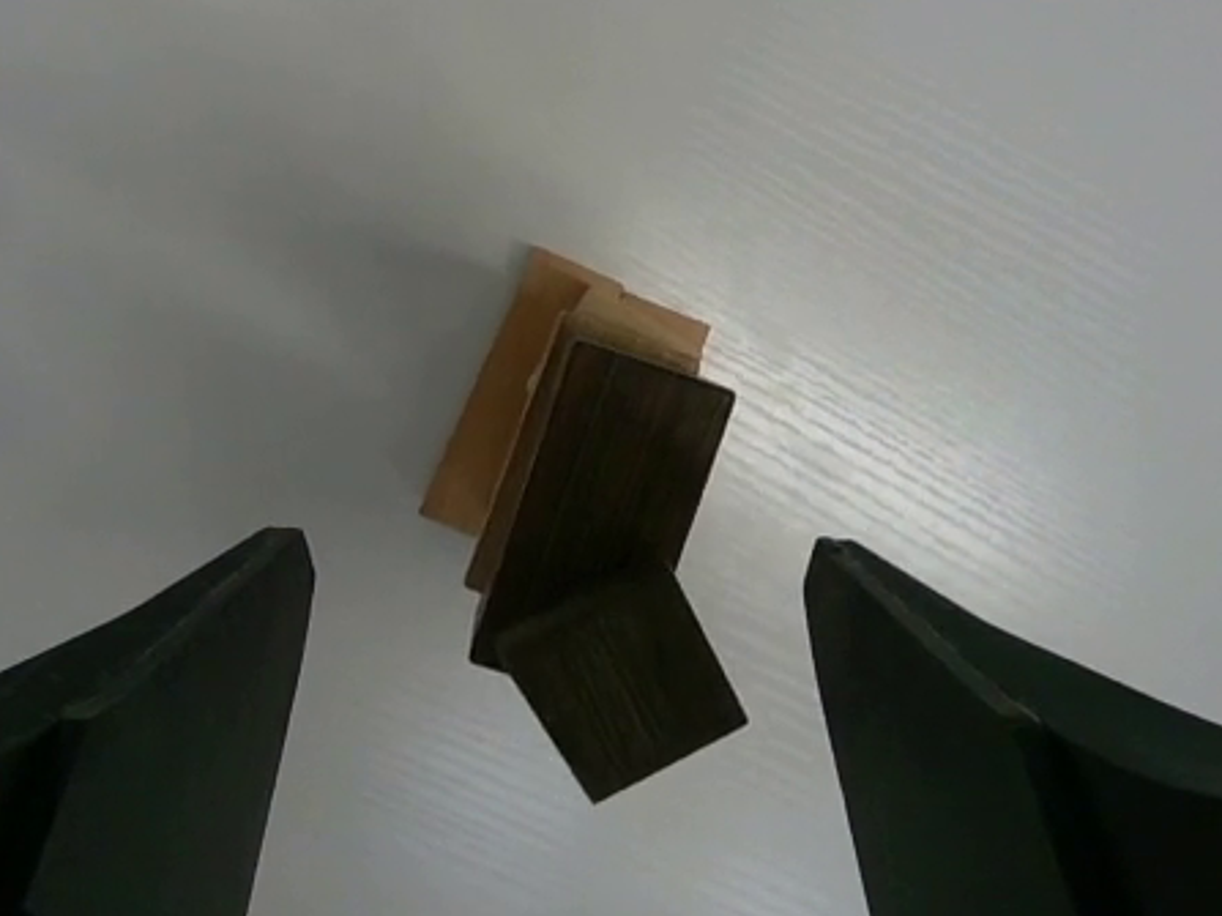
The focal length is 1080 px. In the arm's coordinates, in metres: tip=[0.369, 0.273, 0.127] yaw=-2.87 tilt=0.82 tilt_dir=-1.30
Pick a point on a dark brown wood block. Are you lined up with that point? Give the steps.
Dark brown wood block: at (619, 671)
Going straight down, the gripper lands at: (550, 527)
Error right in the picture ≈ 0.011 m
Error up in the picture ≈ -0.022 m
Picture right, in the arm's axes = (cos(yaw), sin(yaw)) = (cos(-2.87), sin(-2.87)) = (-0.963, -0.268)
Picture up, in the arm's axes = (-sin(yaw), cos(yaw)) = (0.268, -0.963)
Move = error right × picture right + error up × picture up = 0.011 × (-0.963, -0.268) + (-0.022) × (0.268, -0.963) = (-0.016, 0.018) m
New position = tip + move = (0.369, 0.273) + (-0.016, 0.018) = (0.353, 0.291) m
Length of the move = √((-0.016)² + 0.018²) = 0.024 m
Lined up (within 0.02 m)? 0.024 ≥ 0.02, so no
